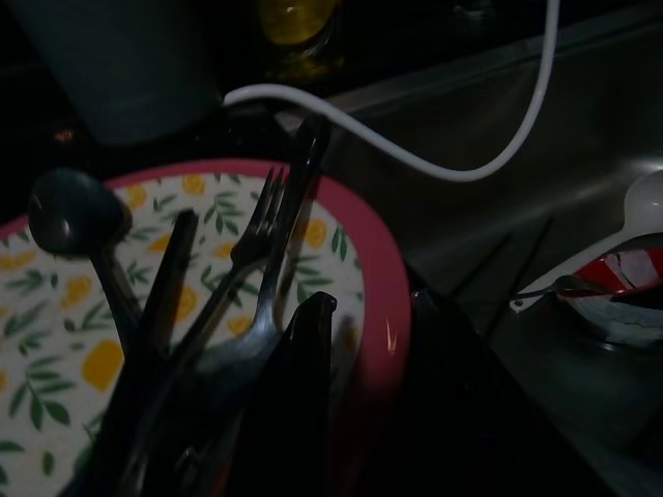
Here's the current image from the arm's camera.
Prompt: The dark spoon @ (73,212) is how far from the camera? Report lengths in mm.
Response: 188

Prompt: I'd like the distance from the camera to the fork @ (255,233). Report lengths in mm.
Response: 175

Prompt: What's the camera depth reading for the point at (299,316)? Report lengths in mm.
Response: 98

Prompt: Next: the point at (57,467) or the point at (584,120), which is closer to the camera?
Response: point at (57,467)

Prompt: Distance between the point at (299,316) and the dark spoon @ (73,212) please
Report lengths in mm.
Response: 146

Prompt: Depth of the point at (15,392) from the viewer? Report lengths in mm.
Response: 141

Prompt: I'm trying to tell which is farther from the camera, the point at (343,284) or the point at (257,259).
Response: point at (257,259)

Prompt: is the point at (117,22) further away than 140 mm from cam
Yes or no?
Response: Yes

